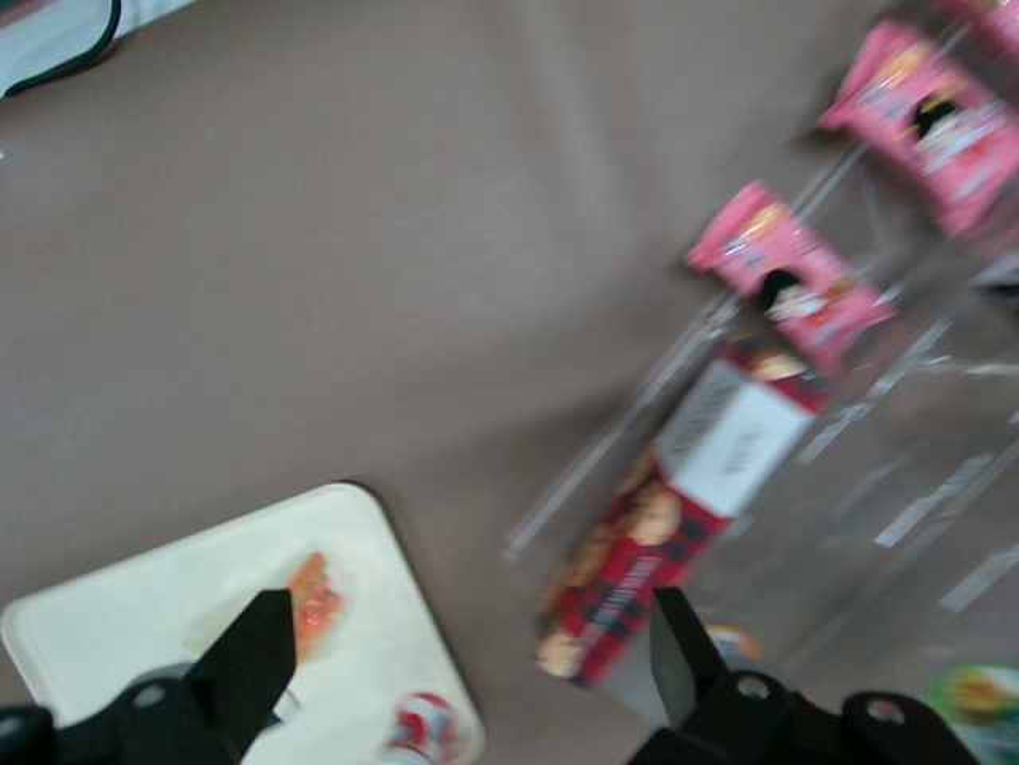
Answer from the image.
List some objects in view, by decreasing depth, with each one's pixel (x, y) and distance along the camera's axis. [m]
white tray: [77, 644]; 0.548 m
red and white can: [424, 732]; 0.481 m
clear plastic container: [882, 552]; 0.459 m
pink snack packet: [757, 244]; 0.368 m
pink snack packet: [900, 96]; 0.344 m
red cookie box: [749, 407]; 0.341 m

